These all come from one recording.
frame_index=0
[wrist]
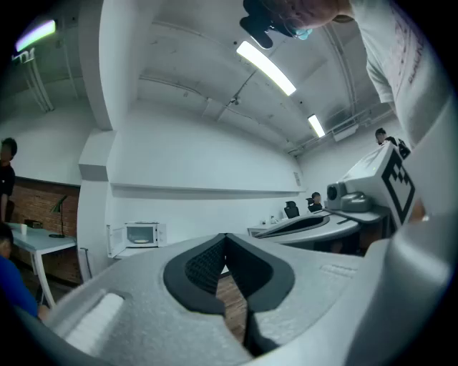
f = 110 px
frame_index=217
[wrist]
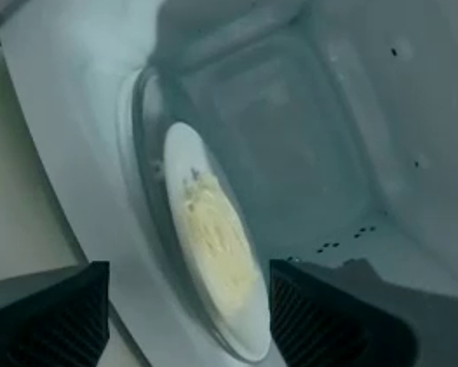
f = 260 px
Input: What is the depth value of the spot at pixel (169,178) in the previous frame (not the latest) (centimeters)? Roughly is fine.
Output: Approximately 135 cm.
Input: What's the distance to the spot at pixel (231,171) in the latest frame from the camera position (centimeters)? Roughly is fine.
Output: Estimated at 35 cm.
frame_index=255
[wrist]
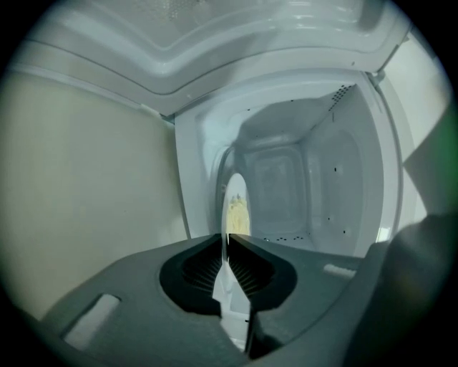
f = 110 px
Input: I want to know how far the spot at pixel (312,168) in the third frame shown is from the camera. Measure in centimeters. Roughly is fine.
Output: About 24 cm.
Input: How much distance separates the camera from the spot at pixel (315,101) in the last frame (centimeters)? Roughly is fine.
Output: The camera is 9 cm from the spot at pixel (315,101) in the last frame.
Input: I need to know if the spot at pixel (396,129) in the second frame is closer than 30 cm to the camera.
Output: Yep.
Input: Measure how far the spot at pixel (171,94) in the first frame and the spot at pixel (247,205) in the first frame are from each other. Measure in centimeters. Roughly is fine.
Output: It's about 263 cm.
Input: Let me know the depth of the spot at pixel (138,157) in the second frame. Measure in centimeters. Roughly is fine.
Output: Around 13 cm.
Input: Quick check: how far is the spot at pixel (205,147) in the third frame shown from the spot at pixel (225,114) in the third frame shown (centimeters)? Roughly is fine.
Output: Somewhere around 5 cm.
